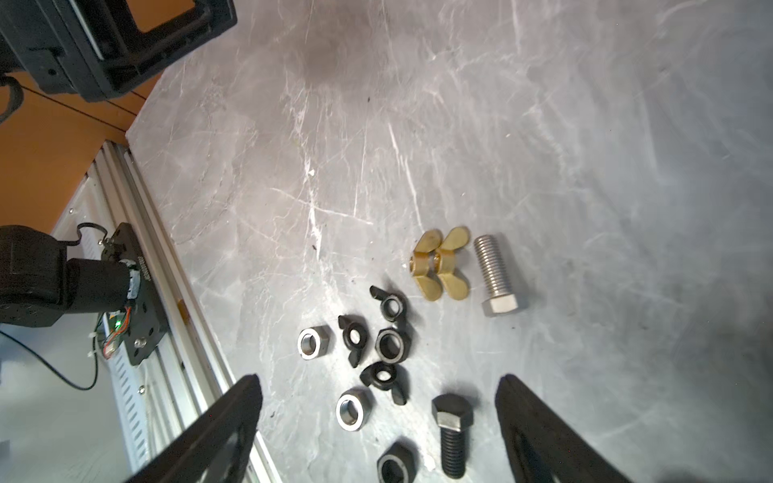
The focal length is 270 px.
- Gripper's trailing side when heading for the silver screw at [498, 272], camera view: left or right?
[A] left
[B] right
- A
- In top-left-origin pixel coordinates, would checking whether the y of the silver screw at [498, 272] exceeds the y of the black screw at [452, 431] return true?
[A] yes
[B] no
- B
